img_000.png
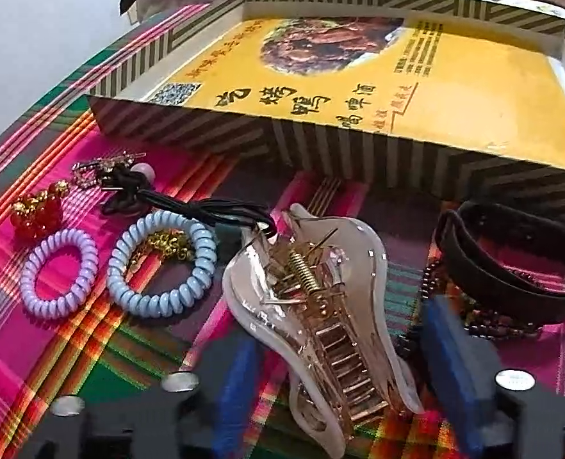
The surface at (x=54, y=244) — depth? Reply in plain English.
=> The camera is 19.2 cm from the surface at (x=54, y=244).
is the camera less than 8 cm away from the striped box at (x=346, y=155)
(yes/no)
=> no
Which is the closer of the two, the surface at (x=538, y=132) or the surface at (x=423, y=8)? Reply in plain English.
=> It looks like the surface at (x=538, y=132) is nearer.
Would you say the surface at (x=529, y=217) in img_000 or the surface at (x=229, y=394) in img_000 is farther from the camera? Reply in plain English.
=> Looks like the surface at (x=529, y=217) in img_000.
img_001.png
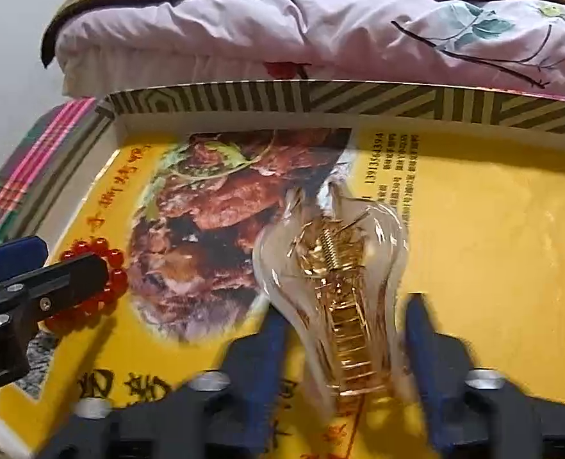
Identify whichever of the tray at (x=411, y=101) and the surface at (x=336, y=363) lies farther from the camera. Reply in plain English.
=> Farther: the tray at (x=411, y=101)
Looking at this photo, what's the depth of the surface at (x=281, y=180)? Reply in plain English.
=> 20.4 cm.
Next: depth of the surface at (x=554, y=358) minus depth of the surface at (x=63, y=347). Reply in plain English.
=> That's about -5.8 cm.
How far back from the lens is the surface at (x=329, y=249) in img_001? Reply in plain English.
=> 11.9 cm, roughly.
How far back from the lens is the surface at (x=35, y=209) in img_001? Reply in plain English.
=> Maybe 21.0 cm.
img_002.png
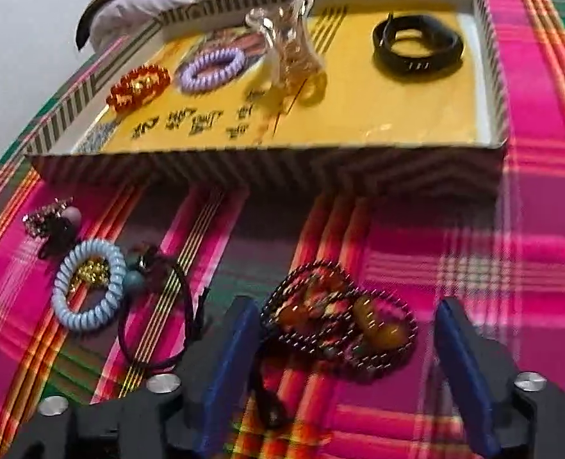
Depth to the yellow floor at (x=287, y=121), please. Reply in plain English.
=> That's 23.0 cm.
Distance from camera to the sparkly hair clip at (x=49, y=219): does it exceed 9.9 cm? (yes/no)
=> yes
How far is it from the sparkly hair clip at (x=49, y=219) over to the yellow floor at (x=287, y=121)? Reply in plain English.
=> roughly 16.5 cm
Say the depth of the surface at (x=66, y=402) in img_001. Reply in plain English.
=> Looks like 15.8 cm.
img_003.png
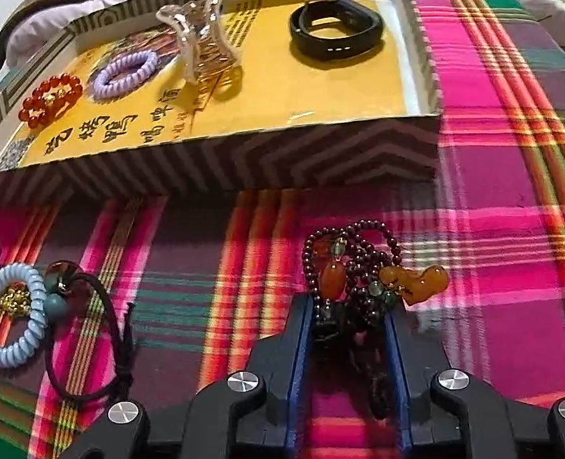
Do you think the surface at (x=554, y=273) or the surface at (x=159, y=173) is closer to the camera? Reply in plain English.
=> The surface at (x=554, y=273) is closer.
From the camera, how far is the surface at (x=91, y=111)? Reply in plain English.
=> I'd estimate 25.1 cm.
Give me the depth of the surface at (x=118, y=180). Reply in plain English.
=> It's about 17.6 cm away.
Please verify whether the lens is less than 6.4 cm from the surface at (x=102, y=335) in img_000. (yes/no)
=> no
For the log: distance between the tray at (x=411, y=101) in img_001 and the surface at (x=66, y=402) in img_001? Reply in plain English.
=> The distance is about 23.0 cm.
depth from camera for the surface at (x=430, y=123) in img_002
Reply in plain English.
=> Roughly 19.8 cm.
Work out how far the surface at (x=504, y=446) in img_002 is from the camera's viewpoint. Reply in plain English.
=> About 5.8 cm.
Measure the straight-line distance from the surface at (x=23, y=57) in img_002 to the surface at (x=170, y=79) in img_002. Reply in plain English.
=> Roughly 131.3 cm in a straight line.
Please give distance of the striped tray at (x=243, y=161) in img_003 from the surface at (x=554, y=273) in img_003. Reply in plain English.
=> 12.8 cm or so.
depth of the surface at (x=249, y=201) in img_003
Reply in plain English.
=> Its depth is about 17.2 cm.
